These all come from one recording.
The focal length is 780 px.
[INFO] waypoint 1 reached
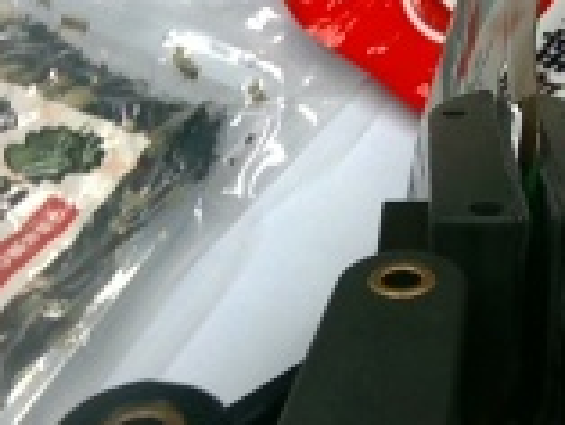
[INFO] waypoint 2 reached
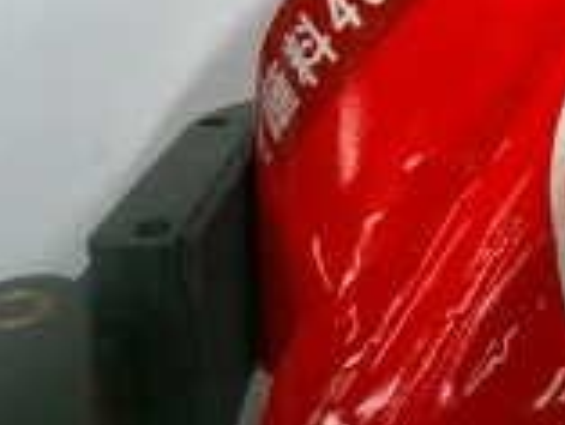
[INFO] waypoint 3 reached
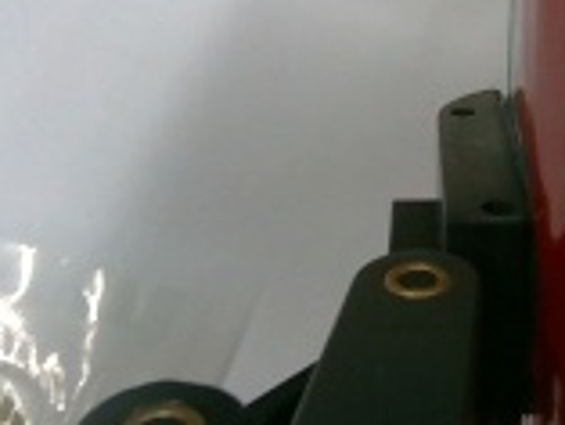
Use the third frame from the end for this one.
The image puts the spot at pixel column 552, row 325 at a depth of 8.5 centimeters.
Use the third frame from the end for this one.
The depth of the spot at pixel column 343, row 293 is 7.7 centimeters.
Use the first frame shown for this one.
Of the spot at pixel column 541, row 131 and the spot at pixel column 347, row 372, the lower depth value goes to the spot at pixel column 347, row 372.
